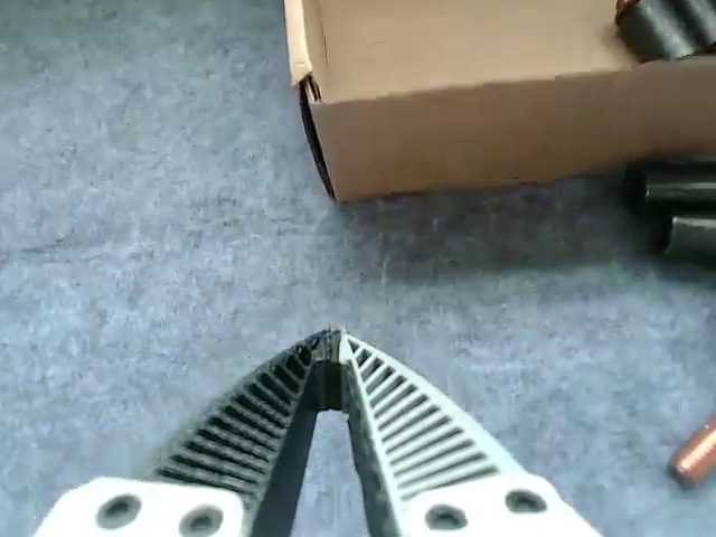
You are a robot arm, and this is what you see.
does point (x=527, y=103) exceed 6.9 centimetres in distance from the camera Yep
Now determine: point (x=632, y=403) or point (x=468, y=229), which is farther from the camera? Point (x=468, y=229)
What is the distance between the camera and point (x=508, y=471), in cm? Round it. Say it as you would aloud. Eight centimetres
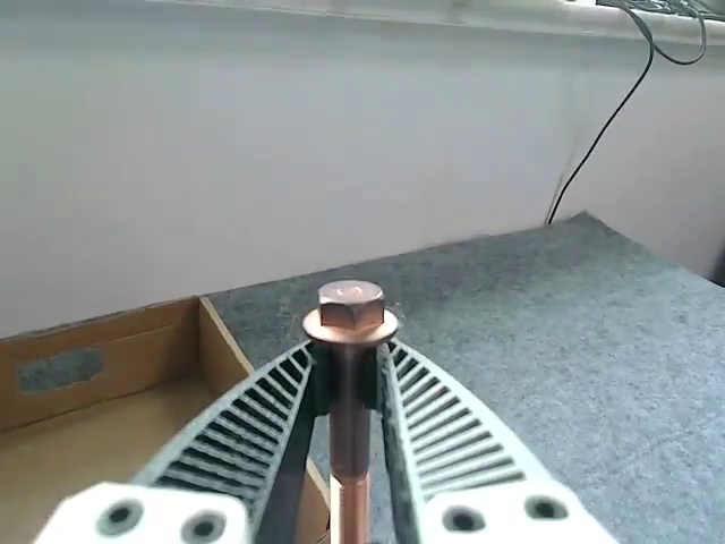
does point (x=664, y=434) exceed 20 centimetres in distance from the camera Yep
Now determine: point (x=683, y=108) or point (x=216, y=125), which is farther from the camera? Point (x=683, y=108)
What is the distance between the camera and point (x=403, y=500), in cm? Round it. Say it as you would aloud. Eight centimetres
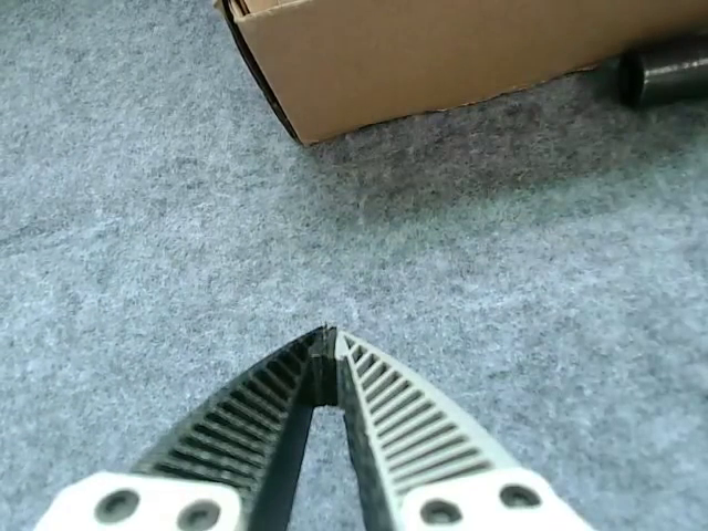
does point (x=510, y=93) exceed 30 centimetres in distance from the camera Nope
Now determine: point (x=215, y=457) or point (x=670, y=93), which is farther from the camera? Point (x=670, y=93)
What is the distance between the camera and point (x=379, y=19), in cm? Round it. Say it as you would aloud. Twelve centimetres
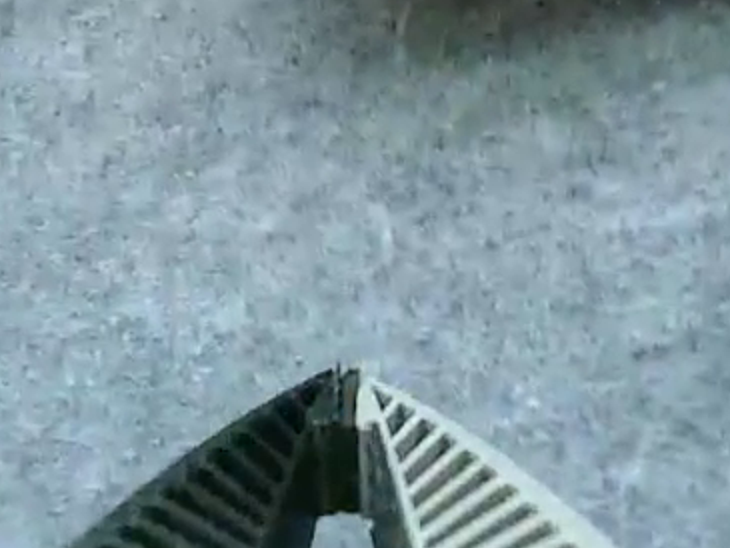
does point (x=401, y=293) exceed 30 centimetres in distance from the camera Nope
Now determine: point (x=385, y=341) or point (x=487, y=505), which is farther from the camera? Point (x=385, y=341)
What is the distance between the camera and point (x=695, y=73), in cm? Round it. Say it as you would aloud. Fourteen centimetres
